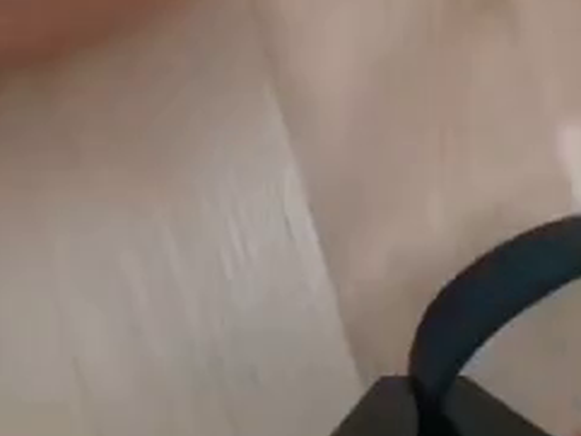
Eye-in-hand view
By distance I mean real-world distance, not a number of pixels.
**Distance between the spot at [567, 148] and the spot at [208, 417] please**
I get 8.2 cm.

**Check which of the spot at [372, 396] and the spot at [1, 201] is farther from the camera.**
The more distant is the spot at [1, 201].

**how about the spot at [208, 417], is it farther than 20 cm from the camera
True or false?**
false

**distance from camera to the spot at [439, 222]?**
I'd estimate 14.1 cm.

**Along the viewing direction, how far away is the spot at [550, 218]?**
I'd estimate 14.2 cm.

